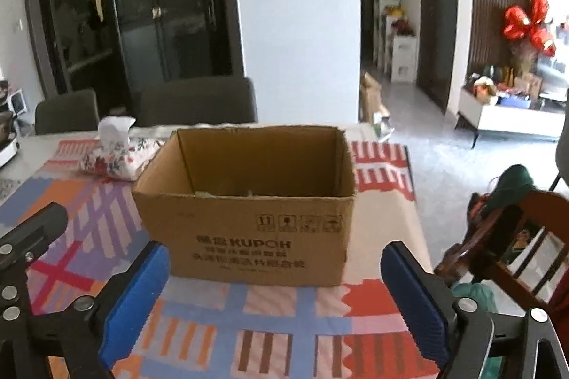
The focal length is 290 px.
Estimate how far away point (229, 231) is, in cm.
28.9
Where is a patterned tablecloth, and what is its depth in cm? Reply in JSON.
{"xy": [271, 344], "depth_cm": 27.5}
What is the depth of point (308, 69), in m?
1.428
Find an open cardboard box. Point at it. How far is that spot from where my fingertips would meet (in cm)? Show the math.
Where the fingertips would meet: at (278, 240), depth: about 12.9 cm
Open cardboard box: at (252, 208), depth: about 26.7 cm
Ahead = object depth - fingertip depth = 26.7 - 12.9 = 13.8 cm
Right of the fingertips: about -2.3 cm
Down from the fingertips: about 0.8 cm
Total distance = sqrt(ahead^2 + right^2 + down^2) = sqrt(13.8^2 + (-2.3)^2 + 0.8^2) = 14.0 cm
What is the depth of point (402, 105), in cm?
274.6
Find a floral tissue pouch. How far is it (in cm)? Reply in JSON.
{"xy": [115, 154], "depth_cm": 55.5}
